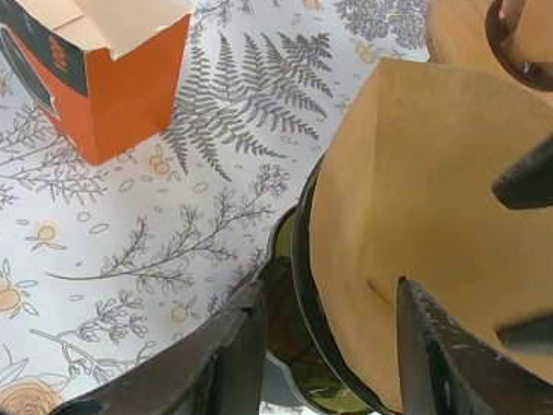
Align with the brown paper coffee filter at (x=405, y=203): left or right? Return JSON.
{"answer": "right"}
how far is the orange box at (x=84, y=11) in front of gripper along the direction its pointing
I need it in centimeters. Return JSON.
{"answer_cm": 27.2}
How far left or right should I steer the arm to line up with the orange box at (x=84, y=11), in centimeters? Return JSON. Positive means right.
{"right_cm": -16.2}
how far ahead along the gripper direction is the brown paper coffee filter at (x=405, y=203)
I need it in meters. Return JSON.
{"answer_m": 0.056}
